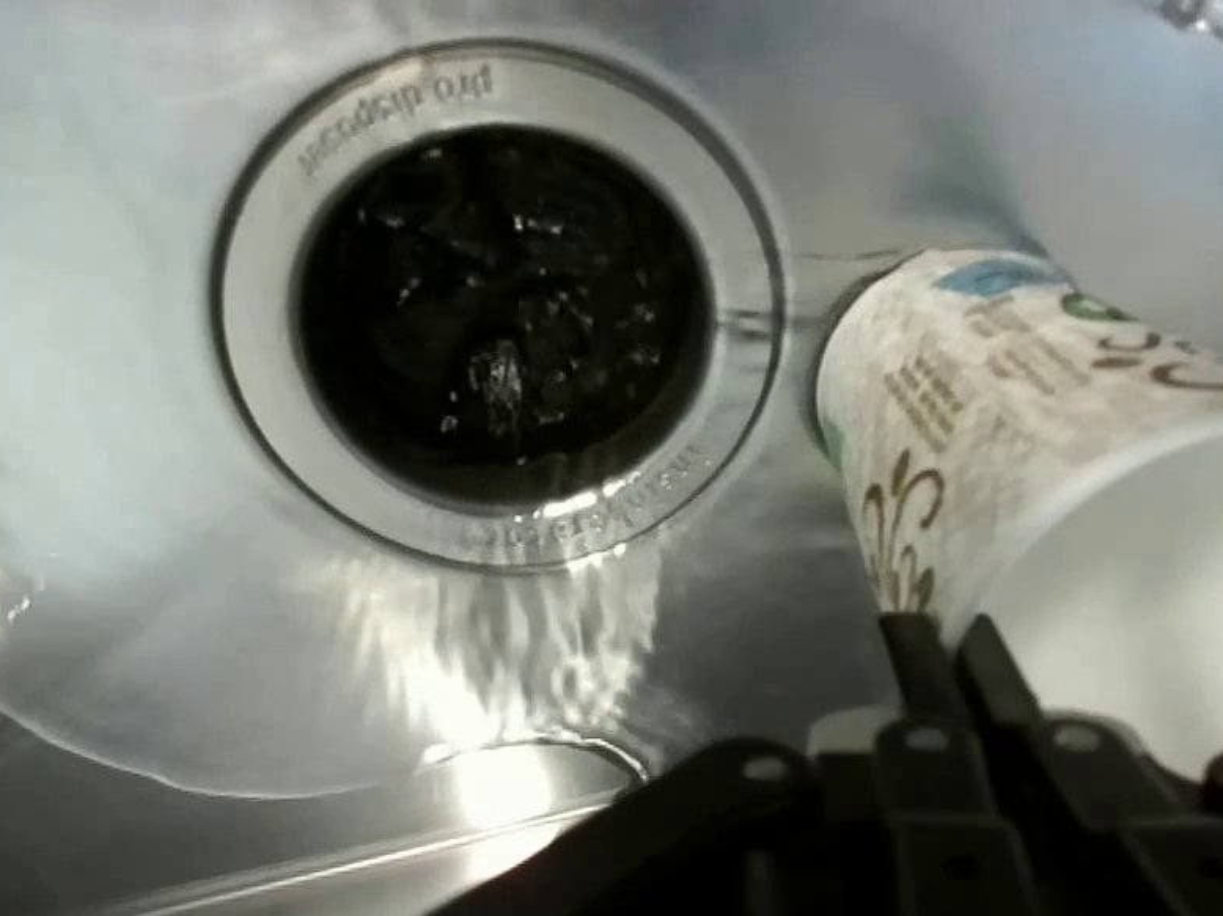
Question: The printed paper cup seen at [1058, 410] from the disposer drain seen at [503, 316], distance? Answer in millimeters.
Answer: About 140 mm

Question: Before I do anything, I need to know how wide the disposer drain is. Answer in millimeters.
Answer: About 117 mm

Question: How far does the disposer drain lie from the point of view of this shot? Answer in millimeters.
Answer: About 257 mm

